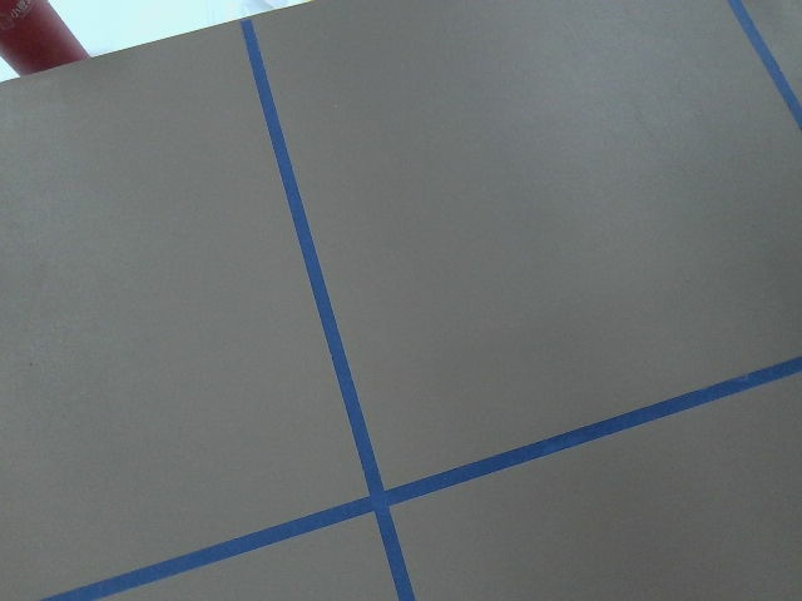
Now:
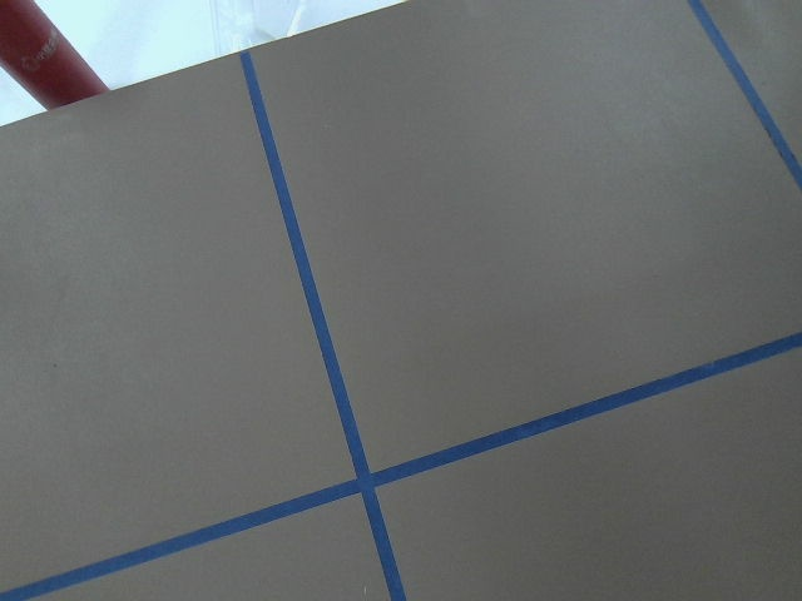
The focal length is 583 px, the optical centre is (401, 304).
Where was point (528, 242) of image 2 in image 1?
[554, 241]
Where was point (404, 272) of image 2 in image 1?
[421, 270]
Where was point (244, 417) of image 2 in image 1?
[246, 426]
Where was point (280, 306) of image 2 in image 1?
[285, 304]
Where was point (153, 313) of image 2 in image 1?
[142, 309]
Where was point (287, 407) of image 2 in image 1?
[293, 416]
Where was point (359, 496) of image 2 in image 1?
[372, 515]
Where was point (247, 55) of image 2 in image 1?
[249, 25]
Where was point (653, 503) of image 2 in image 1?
[685, 524]
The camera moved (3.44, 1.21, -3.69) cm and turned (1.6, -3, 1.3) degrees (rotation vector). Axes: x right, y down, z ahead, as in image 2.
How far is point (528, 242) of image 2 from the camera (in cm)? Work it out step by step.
Match in image 1: (554, 241)
Lens distortion: small
Without the rotation = (554, 241) rotated by (-1.6, 3, -1.3) degrees = (585, 253)
Shift in x = 585 - 528 = 57 px
Pixels from centre = 585 - 401 = 184 px
Depth = (focal length · move right - pixels from centre · move ahead) / shift = (583 · 3.44 - 184 · (-3.69)) / 57 = (2005.52 - (-678.96)) / 57 = 2684.48 / 57 = 47.1 cm
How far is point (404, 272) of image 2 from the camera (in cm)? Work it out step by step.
Match in image 1: (421, 270)
Lens distortion: small
Without the rotation = (421, 270) rotated by (-1.6, 3, -1.3) degrees = (451, 285)
Shift in x = 451 - 404 = 47 px
Pixels from centre = 451 - 401 = 50 px
Depth = (focal length · move right - pixels from centre · move ahead) / shift = (583 · 3.44 - 50 · (-3.69)) / 47 = (2005.52 - (-184.5)) / 47 = 2190.02 / 47 = 46.6 cm
